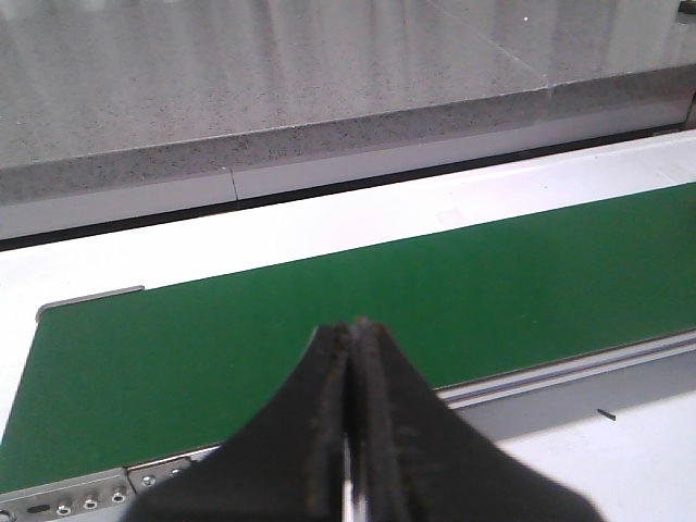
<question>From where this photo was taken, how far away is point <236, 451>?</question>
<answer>Roughly 61mm</answer>
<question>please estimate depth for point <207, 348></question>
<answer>Roughly 365mm</answer>
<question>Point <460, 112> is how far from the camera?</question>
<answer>Roughly 607mm</answer>
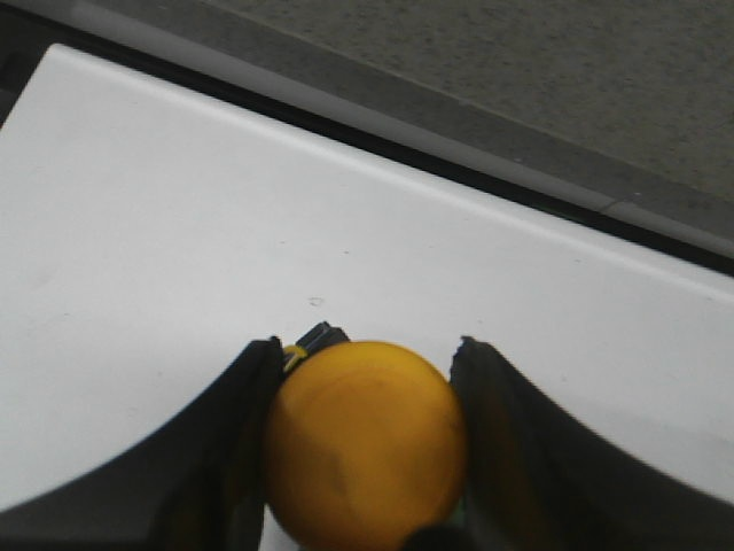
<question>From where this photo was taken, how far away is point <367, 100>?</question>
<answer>Roughly 352mm</answer>
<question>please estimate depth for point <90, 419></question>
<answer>Roughly 326mm</answer>
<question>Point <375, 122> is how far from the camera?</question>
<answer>Roughly 384mm</answer>
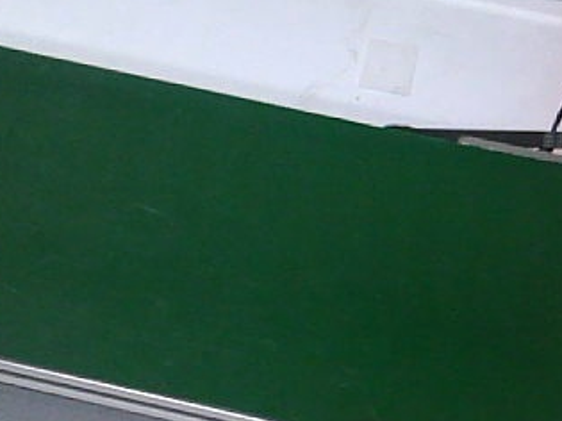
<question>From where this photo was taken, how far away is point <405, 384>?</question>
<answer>Roughly 327mm</answer>
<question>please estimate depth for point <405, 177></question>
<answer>Roughly 382mm</answer>
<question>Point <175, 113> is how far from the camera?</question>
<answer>Roughly 402mm</answer>
